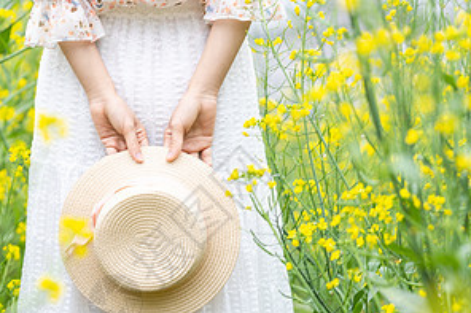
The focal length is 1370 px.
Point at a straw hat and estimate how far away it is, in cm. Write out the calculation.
Position in the image: (151, 235)
Opposite edges: (67, 196), (229, 274)
Apparent size = √((229 - 67)² + (274 - 196)²) = 180 px
Real size ≈ 34.5 cm
Distance = focal length × real size / apparent size = 1370 × 34.5 / 180 = 262.6 cm
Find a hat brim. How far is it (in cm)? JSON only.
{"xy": [209, 261], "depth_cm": 264.6}
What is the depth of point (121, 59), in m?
2.755
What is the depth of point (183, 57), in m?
2.759
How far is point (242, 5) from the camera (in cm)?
267.0
